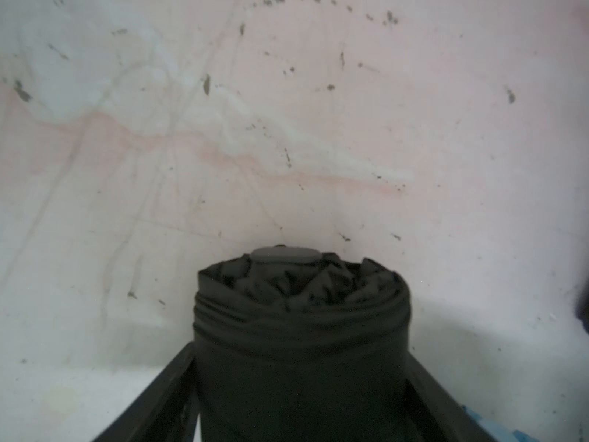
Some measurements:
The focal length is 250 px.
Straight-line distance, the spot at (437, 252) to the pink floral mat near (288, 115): 0.080 metres.
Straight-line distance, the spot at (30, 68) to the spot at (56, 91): 0.008 metres.
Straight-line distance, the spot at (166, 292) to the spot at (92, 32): 0.080 metres.
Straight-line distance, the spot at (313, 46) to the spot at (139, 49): 0.057 metres.
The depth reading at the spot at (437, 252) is 0.105 metres.
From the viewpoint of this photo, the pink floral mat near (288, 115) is 0.087 metres away.
